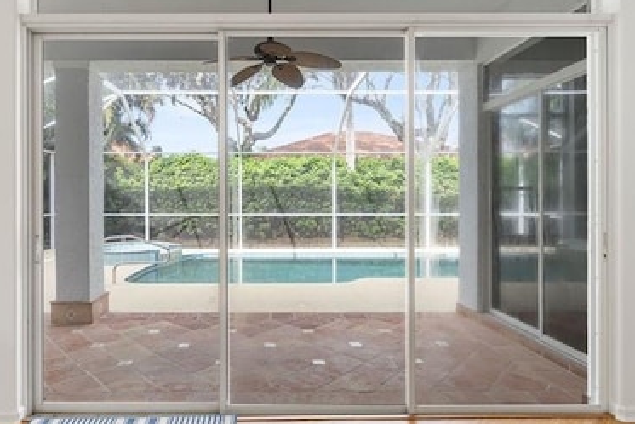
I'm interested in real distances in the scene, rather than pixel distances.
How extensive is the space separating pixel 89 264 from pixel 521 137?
310 centimetres

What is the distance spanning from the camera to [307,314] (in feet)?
11.5

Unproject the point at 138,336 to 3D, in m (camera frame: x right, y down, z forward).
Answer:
(-1.18, 0.81, 3.15)

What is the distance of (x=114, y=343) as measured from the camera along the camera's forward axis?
3.13 m

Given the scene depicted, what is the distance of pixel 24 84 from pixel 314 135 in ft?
5.92

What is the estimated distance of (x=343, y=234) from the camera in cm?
330

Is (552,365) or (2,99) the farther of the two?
(552,365)

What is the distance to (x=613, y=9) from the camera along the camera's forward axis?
310 cm

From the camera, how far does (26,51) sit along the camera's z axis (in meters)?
2.80

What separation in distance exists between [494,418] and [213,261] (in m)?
1.89

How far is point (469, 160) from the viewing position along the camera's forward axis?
3373mm

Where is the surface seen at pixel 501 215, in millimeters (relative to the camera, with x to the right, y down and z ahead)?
(1256, 22, 3625)

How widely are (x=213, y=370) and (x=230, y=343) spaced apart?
0.67ft

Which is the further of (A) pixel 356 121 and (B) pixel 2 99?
(A) pixel 356 121

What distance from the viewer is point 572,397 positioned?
326 centimetres

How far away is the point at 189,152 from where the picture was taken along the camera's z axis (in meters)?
3.02

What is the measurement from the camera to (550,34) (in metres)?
3.17

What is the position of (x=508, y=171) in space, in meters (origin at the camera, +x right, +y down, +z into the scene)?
(1.32, -0.29, 3.67)

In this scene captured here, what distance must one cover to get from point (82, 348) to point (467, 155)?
2.78 meters

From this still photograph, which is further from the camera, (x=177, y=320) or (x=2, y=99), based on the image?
(x=177, y=320)

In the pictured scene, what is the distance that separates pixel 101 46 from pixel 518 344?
3.39m
